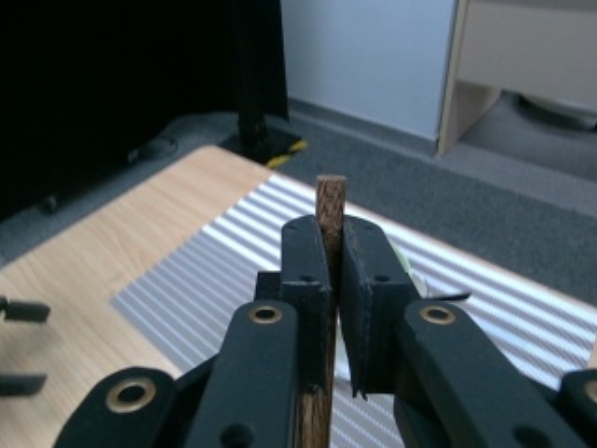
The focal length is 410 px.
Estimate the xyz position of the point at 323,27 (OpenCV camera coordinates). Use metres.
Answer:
(0.104, -0.815, 1.673)

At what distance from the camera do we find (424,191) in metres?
1.493

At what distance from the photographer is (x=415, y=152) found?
5.531 ft

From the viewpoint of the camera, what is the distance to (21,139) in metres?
1.349

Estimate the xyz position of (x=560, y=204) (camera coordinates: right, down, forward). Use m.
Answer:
(0.884, -0.066, 1.370)

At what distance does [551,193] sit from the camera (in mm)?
1415

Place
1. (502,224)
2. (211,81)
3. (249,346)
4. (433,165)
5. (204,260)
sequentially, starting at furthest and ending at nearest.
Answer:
(211,81)
(433,165)
(502,224)
(204,260)
(249,346)

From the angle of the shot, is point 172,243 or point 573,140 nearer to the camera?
point 172,243

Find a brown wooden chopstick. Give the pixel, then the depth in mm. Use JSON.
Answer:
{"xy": [329, 198], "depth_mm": 98}

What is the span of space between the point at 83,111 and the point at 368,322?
166.1 centimetres

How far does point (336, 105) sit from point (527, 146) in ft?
2.672

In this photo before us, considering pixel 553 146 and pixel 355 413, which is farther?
pixel 553 146

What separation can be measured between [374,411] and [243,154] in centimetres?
150.3

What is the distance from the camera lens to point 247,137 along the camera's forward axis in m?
1.743

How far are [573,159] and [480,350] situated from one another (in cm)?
181.1

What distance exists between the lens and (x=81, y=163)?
155.2cm

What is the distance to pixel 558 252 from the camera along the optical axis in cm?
122.2

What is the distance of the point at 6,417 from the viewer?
1.268ft
